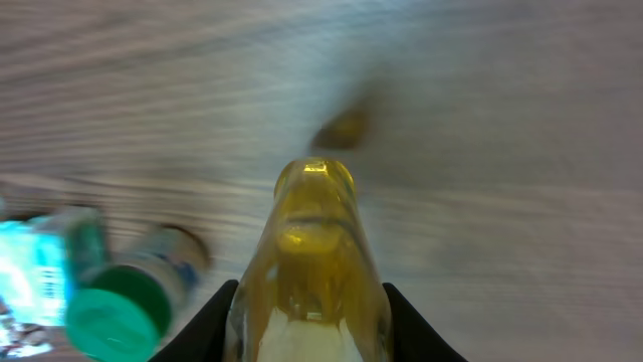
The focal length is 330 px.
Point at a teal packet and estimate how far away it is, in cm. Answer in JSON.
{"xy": [52, 245], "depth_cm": 23.7}
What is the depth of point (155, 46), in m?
0.23
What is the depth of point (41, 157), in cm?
26.9
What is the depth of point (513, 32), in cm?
19.9
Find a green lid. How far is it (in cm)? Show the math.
Pixel: (119, 316)
Endpoints: (78, 292), (158, 340)
Span in pixels = √((158 - 78)² + (340 - 292)²) = 93 px
Real span ≈ 5.7 cm
Depth = focal length × real span / span in pixels = 330 × 5.7 / 93 = 20.2 cm
